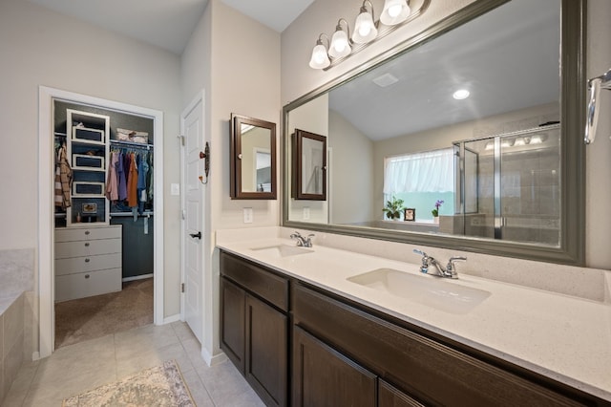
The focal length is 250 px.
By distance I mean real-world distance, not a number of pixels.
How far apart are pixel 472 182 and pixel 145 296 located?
367 cm

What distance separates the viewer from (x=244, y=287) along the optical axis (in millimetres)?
1549

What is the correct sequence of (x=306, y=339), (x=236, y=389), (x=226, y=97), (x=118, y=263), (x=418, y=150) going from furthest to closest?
(x=118, y=263)
(x=226, y=97)
(x=236, y=389)
(x=418, y=150)
(x=306, y=339)

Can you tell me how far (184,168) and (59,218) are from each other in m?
2.01

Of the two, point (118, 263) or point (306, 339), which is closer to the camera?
point (306, 339)

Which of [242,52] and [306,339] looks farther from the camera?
[242,52]

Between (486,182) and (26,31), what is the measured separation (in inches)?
128

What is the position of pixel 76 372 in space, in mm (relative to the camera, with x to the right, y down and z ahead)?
(-1608, 1185, 1762)

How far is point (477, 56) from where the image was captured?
3.59 feet

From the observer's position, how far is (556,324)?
0.66 metres

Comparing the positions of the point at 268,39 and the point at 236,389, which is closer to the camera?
the point at 236,389

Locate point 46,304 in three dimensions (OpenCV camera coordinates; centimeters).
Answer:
(-202, 78, 195)

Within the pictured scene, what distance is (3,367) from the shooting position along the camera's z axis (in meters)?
1.50

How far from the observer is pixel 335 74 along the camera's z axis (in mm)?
1735

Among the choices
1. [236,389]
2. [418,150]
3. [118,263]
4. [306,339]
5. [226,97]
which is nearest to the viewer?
[306,339]

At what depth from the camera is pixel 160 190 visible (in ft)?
8.16

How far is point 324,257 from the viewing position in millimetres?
1473

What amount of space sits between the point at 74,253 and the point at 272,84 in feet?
10.2

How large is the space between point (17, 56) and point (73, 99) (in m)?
0.39

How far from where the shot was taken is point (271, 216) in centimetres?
220

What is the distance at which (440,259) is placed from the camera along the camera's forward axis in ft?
3.83

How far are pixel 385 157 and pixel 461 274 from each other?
72 centimetres

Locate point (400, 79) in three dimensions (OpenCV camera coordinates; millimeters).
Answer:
(528, -687, 1392)
